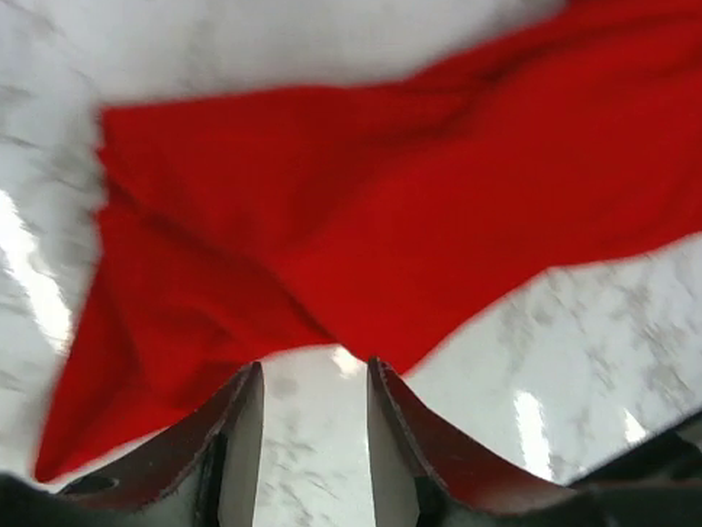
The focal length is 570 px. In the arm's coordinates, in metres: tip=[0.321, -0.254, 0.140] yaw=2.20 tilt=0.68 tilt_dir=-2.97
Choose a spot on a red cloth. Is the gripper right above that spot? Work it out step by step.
Red cloth: pixel (360, 219)
Where the gripper would land: (229, 283)
Gap right in the picture ~ 0.054 m
Gap up in the picture ~ 0.028 m
Picture right, in the arm's axes = (cos(yaw), sin(yaw)) = (cos(2.20), sin(2.20)) = (-0.589, 0.808)
Picture up, in the arm's axes = (-sin(yaw), cos(yaw)) = (-0.808, -0.589)
Move = gap right * picture right + gap up * picture up = 0.054 * (-0.589, 0.808) + 0.028 * (-0.808, -0.589) = (-0.054, 0.027) m
Goal = tip + move = (0.321, -0.254) + (-0.054, 0.027) = (0.267, -0.227) m
Distance to move = sqrt((-0.054)**2 + 0.027**2) = 0.060 m
Lined up (within 0.02 m)? 0.060 >= 0.02, so no
